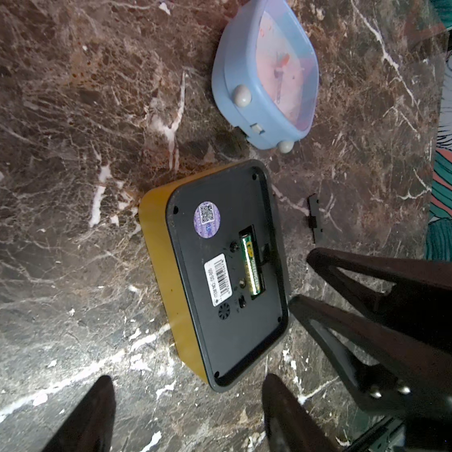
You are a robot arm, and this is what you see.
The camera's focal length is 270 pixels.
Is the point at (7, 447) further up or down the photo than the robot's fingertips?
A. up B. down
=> B. down
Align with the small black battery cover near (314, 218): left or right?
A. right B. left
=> A. right
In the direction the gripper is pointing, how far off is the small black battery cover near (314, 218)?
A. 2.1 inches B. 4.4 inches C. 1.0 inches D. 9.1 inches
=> D. 9.1 inches
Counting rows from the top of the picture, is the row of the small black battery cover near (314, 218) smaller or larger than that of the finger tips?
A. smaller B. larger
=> A. smaller
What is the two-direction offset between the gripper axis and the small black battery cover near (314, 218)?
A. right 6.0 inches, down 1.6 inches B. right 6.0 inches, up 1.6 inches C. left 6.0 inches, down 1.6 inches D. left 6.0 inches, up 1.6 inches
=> A. right 6.0 inches, down 1.6 inches
